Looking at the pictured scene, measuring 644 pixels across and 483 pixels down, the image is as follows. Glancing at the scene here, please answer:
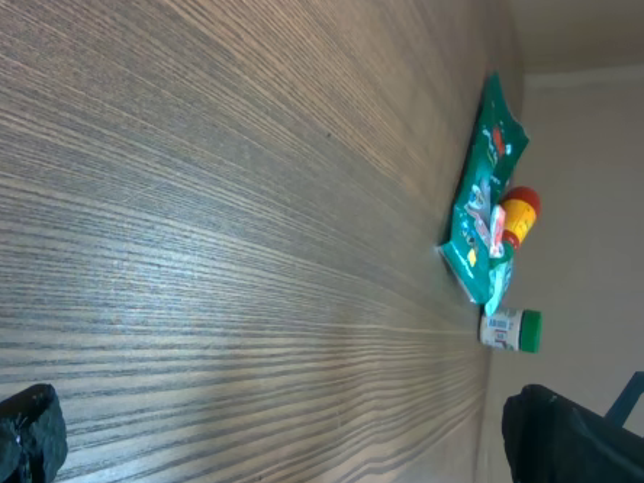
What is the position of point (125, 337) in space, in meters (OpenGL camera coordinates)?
(-0.074, -0.036, -0.171)

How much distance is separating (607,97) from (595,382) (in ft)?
1.654

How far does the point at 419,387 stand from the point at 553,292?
0.473 m

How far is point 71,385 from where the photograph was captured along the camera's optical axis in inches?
6.03

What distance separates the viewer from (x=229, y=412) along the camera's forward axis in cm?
23.0

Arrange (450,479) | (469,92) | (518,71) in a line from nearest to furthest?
(469,92), (450,479), (518,71)

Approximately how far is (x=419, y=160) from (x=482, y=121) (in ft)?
0.730

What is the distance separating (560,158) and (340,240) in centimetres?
73.9

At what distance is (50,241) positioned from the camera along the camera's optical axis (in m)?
0.143

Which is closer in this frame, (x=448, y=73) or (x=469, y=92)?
(x=448, y=73)

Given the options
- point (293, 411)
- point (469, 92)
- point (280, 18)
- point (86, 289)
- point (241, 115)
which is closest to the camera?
point (86, 289)

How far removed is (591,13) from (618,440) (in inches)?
33.81

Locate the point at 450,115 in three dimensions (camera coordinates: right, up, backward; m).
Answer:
(0.136, 0.135, -0.515)

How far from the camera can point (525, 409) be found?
96 millimetres

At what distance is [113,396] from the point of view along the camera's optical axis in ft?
0.554

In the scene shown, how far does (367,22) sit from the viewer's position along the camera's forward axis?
12.84 inches

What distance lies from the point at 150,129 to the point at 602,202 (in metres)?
0.879

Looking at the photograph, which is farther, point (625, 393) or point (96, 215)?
point (625, 393)

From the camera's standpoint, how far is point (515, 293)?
893 mm

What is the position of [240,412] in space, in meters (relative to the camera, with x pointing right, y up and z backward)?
(-0.042, -0.087, -0.237)

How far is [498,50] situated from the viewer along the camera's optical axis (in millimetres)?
692

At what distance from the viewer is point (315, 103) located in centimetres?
27.4

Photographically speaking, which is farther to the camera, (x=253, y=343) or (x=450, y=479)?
(x=450, y=479)
